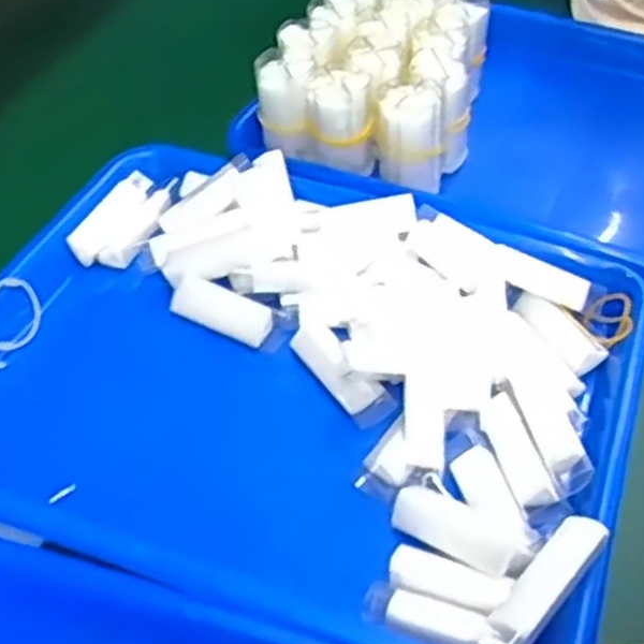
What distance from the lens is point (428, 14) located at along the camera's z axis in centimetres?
53.9

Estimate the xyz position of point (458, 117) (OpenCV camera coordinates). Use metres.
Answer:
(0.085, -0.128, 0.522)

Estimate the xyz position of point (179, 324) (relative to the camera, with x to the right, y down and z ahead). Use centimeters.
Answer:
(-7.5, 0.1, 46.7)

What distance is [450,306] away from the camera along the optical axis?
44.0 centimetres

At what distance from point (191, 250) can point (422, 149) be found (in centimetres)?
14.5

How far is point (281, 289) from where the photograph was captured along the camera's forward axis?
0.46 metres

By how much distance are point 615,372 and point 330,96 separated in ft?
0.73

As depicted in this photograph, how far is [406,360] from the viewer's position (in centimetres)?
43.0

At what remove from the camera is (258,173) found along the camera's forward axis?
1.598 feet

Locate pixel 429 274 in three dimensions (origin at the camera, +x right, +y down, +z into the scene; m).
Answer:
(0.057, -0.025, 0.450)

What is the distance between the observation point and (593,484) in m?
0.38

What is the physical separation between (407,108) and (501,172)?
6.66 inches

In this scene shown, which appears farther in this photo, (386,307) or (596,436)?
(386,307)

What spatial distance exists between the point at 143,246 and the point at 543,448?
0.25 metres

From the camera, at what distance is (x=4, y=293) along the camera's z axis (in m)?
0.46

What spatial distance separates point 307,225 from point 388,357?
9.4 cm

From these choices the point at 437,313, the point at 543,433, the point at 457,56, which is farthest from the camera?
the point at 457,56

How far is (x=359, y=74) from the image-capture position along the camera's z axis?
0.49 meters

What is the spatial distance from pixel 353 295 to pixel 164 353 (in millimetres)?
103

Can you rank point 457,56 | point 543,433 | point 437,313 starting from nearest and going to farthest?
point 543,433, point 437,313, point 457,56

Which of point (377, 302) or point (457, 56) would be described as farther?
point (457, 56)

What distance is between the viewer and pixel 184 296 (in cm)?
47.0

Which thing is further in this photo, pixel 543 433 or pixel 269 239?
pixel 269 239
